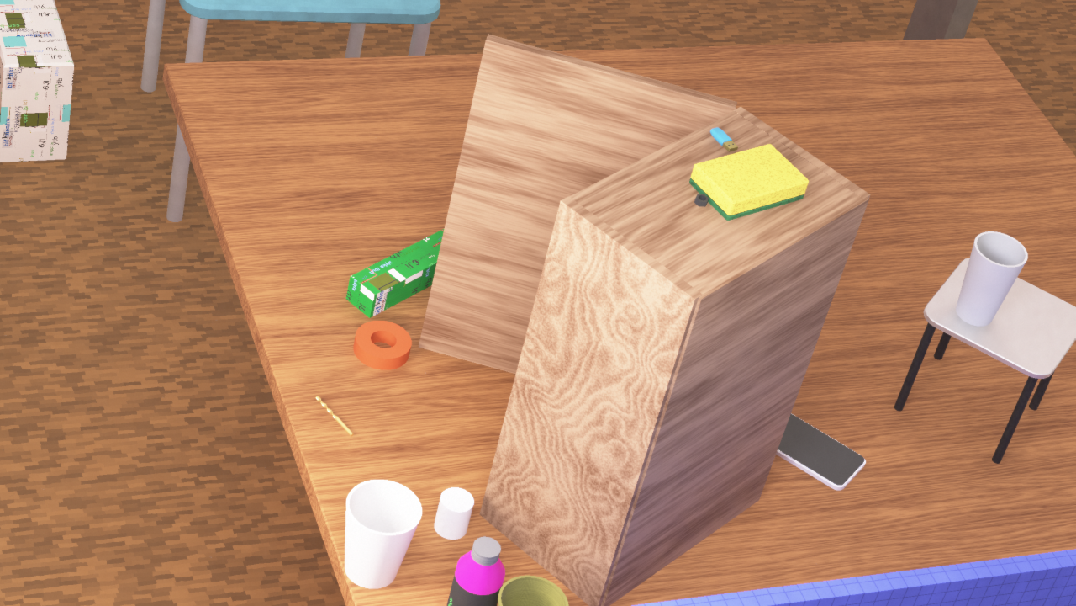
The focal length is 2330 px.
The estimated distance from the bottle at <478, 576> to the point at <178, 210> is 1.74 metres.
Between the point at <539, 589> and the point at <178, 210>, the nearer to the camera turns out to be the point at <539, 589>.
The estimated depth of the bottle at <478, 576> from the camera is 2.49 metres.
Of the point at <782, 582> and the point at <200, 109>, the lower depth value goes to the point at <782, 582>.
Looking through the camera, the plug at <723, 139> is about 2.52 metres away.
